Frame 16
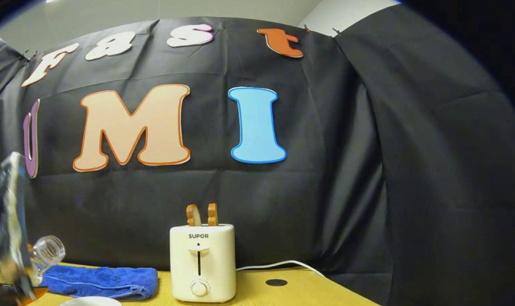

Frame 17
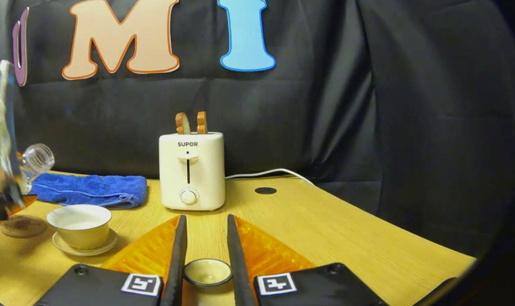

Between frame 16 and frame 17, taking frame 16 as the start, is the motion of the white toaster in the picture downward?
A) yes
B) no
B)

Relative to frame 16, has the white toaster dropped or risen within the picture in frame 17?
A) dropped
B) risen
B)

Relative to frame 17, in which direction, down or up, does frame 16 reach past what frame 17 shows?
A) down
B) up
B)

